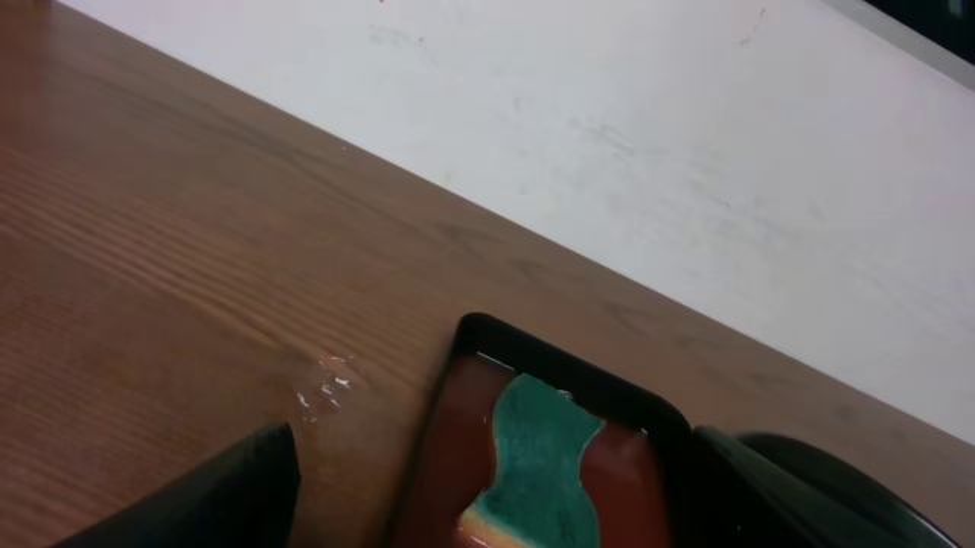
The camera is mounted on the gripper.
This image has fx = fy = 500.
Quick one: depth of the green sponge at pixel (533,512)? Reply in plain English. Estimated at 10.6 inches.
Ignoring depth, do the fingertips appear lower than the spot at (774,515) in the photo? No.
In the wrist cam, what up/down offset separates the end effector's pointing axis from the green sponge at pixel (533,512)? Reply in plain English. 6.4 inches down in the wrist view.
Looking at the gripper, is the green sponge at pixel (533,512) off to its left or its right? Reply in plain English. Right!
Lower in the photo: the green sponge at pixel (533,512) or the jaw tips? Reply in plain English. The green sponge at pixel (533,512) is lower in the photo.
